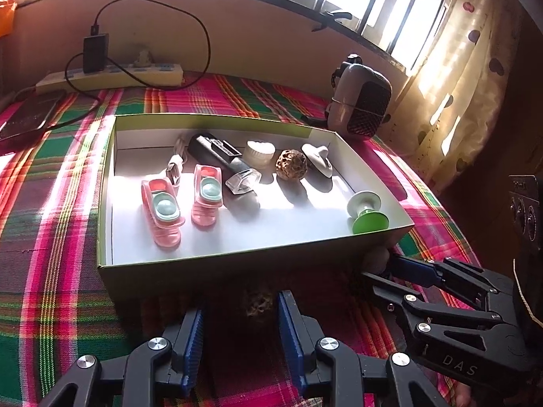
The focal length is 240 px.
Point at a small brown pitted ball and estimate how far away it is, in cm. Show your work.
Position in the image: (292, 166)
Opposite edges: (275, 165), (307, 165)
Size in pixels = 307 - 275 = 32 px
Actual size ≈ 2.9 cm
Distance from the camera = focal length · actual size / size in pixels = 240 · 2.9 / 32 = 21.8 cm
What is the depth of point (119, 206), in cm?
15.1
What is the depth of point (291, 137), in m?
0.245
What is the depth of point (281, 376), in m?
0.113
